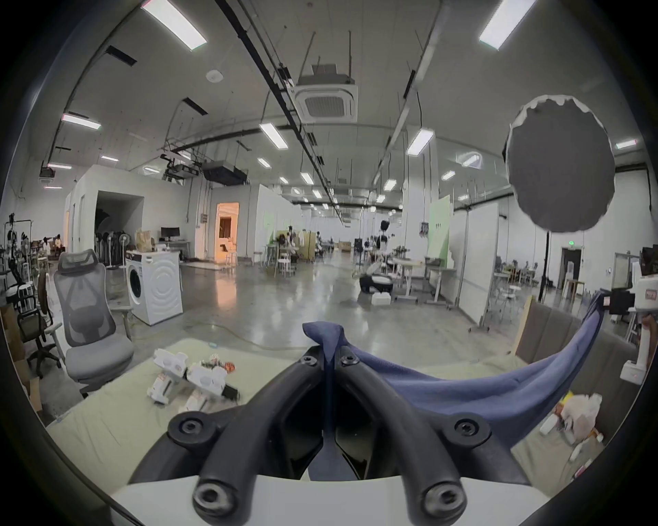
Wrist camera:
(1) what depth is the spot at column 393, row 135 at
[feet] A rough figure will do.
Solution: roughly 14 feet
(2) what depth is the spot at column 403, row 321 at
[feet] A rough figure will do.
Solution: roughly 8 feet
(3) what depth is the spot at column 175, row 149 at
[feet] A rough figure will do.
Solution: roughly 13 feet
